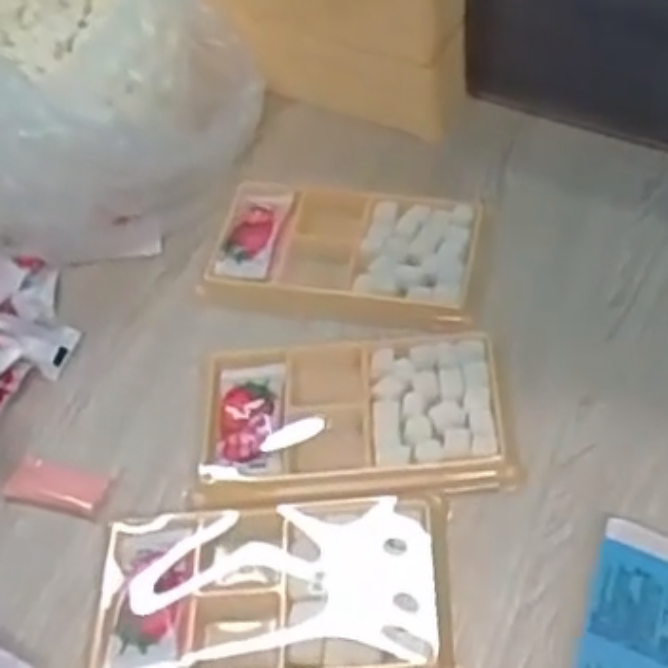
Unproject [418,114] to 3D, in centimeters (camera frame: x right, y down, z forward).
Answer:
(4.5, -11.8, 56.5)

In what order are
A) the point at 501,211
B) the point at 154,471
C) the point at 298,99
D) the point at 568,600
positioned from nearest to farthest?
1. the point at 568,600
2. the point at 154,471
3. the point at 501,211
4. the point at 298,99

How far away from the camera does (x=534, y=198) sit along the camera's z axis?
1.761 ft

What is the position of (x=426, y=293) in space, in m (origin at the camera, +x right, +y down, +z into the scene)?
(0.044, -0.019, 0.500)

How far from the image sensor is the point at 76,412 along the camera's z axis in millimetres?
495

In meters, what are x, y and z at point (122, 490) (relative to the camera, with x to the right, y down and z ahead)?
(-0.088, 0.065, 0.465)

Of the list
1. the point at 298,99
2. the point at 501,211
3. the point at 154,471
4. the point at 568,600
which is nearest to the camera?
the point at 568,600

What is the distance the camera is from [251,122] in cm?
56.2

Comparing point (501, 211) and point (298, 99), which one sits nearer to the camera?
point (501, 211)

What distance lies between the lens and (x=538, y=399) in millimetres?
463

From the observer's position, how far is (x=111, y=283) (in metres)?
0.540

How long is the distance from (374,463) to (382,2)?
22.8 cm

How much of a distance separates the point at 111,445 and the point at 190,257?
0.358ft

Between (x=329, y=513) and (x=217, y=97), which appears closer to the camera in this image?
(x=329, y=513)

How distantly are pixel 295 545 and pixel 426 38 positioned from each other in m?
0.258

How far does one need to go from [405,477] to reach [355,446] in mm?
25

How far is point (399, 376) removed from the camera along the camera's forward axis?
0.471 m

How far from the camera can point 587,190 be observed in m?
0.546

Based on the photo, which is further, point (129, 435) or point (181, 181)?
point (181, 181)

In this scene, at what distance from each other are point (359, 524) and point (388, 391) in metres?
0.063

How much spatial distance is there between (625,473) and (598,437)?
0.020 metres

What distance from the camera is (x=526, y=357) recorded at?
18.75 inches

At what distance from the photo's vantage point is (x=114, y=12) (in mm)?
614
